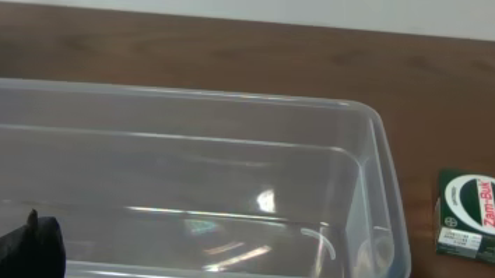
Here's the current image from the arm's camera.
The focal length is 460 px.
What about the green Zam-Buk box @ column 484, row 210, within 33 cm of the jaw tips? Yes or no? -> yes
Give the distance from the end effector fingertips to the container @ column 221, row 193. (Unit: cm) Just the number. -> 22.1
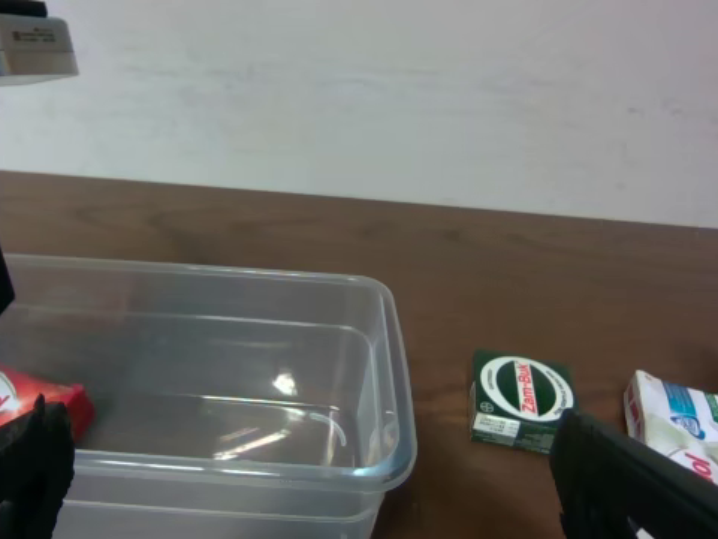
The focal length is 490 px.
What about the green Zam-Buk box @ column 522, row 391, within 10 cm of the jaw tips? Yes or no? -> no
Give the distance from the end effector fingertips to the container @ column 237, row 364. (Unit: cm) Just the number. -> 21.4
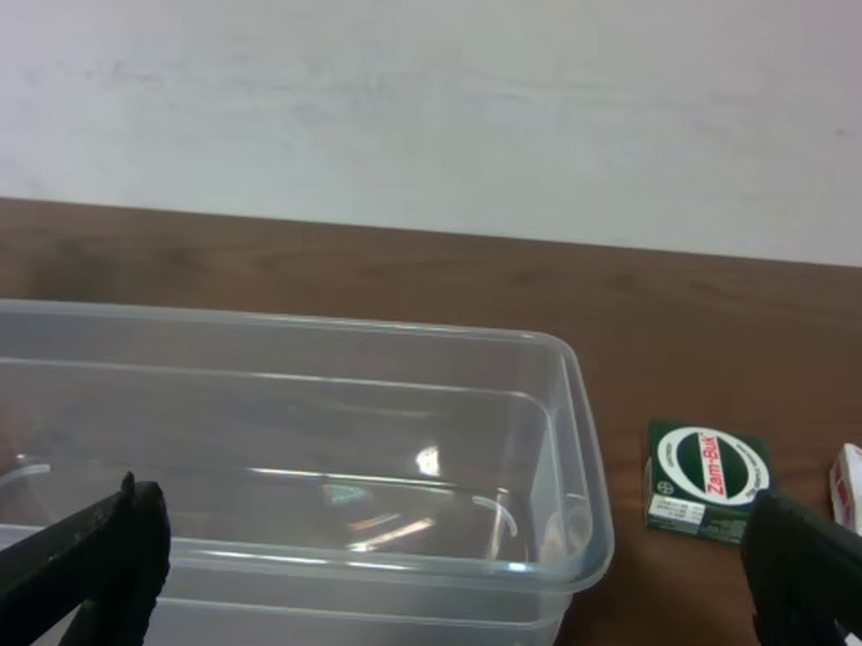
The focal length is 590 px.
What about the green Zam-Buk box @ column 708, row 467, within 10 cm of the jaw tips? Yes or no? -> no
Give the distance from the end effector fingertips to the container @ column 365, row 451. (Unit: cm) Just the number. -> 22.1
